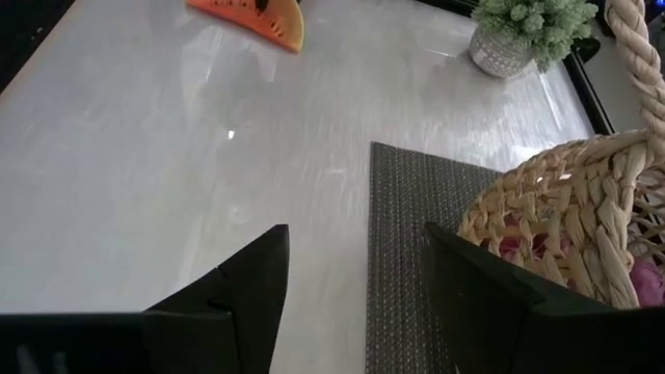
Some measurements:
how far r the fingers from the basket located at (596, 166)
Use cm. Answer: 14.6
